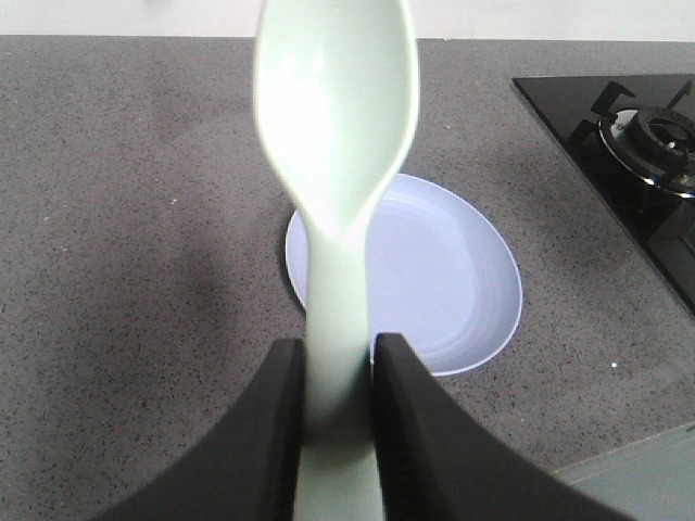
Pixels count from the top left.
1. Point <541, 63> is how far from the camera, in mm?
821
2. Which is closest to the camera between point <265, 166> and point <497, 114>?
point <265, 166>
3. How far away from the viewer does point <467, 505> sit, in mm?
60
4. Find out if point <348, 116> is farther than 70 millimetres from the camera
Write 1 for yes and 0 for no.
1
5. How far apart, point to point, are point <274, 26> and point <497, 114>, in mm?
632
